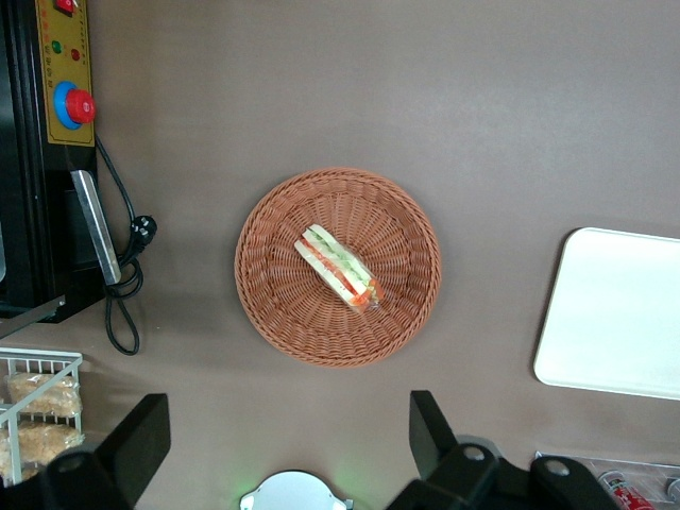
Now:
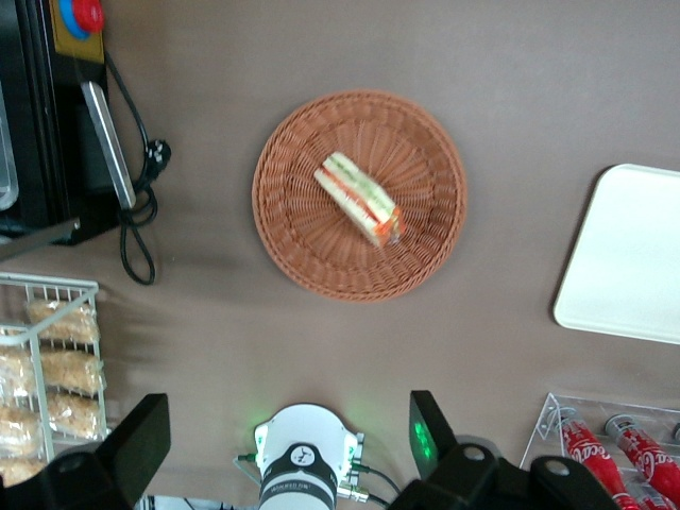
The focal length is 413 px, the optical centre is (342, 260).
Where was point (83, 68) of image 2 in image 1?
[73, 157]
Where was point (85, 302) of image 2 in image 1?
[68, 374]
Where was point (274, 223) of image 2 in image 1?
[257, 292]
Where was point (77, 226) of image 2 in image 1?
[61, 303]
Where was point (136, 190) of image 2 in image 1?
[122, 264]
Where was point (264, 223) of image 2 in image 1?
[246, 293]
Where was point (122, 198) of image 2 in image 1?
[107, 274]
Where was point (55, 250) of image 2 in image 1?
[40, 326]
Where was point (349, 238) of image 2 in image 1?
[330, 304]
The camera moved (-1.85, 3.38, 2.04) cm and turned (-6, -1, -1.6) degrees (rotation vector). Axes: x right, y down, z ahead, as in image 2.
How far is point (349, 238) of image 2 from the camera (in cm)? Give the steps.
In image 1: (330, 304)
Lens distortion: small
Without the rotation = (330, 304) rotated by (6, 1, 1.6) degrees = (337, 260)
Parallax in y = 260 - 238 = 22 px
Pixels from centre = 260 - 260 = 0 px
Depth = (focal length * move down - pixels from centre * move ahead) / parallax = (413 * 3.38 - 0 * 2.04) / 22 = (1395.94 - 0) / 22 = 1395.94 / 22 = 63.5 cm
